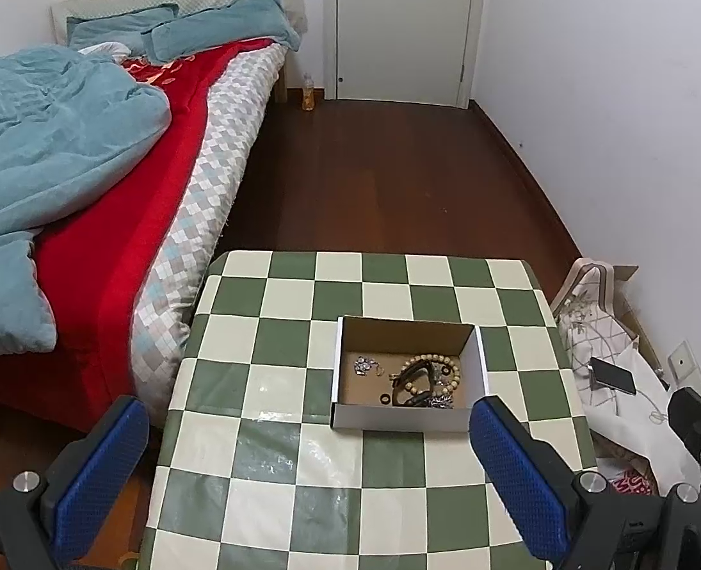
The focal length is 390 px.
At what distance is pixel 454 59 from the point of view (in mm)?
2059

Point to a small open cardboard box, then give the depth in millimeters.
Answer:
[405,418], 421 millimeters

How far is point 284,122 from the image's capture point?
78.45 inches

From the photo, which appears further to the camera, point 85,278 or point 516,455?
point 85,278

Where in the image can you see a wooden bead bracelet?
(451,364)

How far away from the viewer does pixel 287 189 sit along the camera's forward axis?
153.3 cm

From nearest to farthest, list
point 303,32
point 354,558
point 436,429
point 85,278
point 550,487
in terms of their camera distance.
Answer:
point 550,487, point 354,558, point 436,429, point 85,278, point 303,32

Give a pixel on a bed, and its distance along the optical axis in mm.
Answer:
(60, 182), 563 mm

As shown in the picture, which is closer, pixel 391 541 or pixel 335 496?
pixel 391 541

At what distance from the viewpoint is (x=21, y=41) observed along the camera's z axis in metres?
1.474

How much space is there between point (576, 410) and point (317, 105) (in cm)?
215.4

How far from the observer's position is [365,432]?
17.65 inches

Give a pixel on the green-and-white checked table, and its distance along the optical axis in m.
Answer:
[303, 515], 0.373 m

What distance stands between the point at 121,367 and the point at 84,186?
0.367 meters

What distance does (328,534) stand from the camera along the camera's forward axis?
36.1cm

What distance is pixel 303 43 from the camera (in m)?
1.968

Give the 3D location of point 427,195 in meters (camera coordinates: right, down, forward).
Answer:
(0.322, -0.369, 1.577)

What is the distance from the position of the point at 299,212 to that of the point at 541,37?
1336 millimetres

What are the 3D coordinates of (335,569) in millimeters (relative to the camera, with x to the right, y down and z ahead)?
(-7, 297, 333)

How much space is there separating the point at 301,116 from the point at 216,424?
6.405ft

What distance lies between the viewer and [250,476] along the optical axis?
0.397 m
